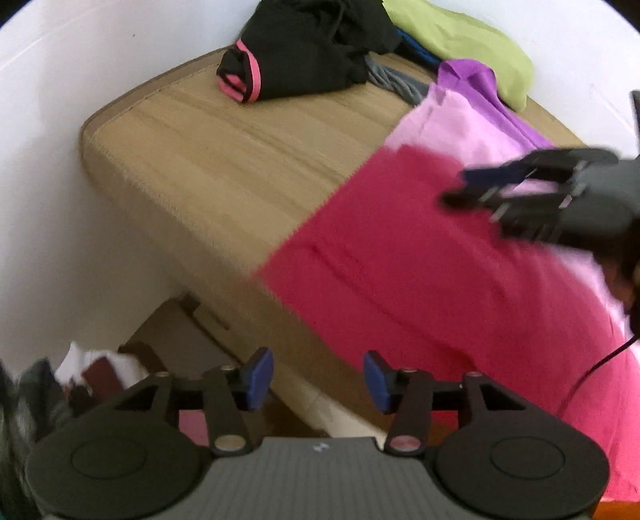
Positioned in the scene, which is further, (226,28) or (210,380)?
(226,28)

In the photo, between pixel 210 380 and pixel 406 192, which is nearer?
pixel 210 380

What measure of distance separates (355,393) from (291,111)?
30.8 centimetres

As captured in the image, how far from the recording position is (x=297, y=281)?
0.708ft

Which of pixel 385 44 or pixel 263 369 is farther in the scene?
pixel 385 44

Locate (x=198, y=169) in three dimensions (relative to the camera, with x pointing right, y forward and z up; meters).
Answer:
(-0.117, 0.257, 0.096)

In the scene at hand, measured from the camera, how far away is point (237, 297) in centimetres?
23.0

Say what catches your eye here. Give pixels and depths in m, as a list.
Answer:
- bed (208, 160): 0.264 m

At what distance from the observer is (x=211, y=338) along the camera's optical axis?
0.561 m

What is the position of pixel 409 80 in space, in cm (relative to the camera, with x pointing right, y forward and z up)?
(13.8, 38.0, 29.6)

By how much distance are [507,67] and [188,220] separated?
2.186 ft

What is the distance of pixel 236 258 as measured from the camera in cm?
22.2

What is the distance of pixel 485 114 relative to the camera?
396 millimetres

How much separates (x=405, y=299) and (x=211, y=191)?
18.8 centimetres

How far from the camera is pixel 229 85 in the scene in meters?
0.311

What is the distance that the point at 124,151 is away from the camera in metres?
0.258

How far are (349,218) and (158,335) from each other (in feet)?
1.608

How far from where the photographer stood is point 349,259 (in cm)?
22.7
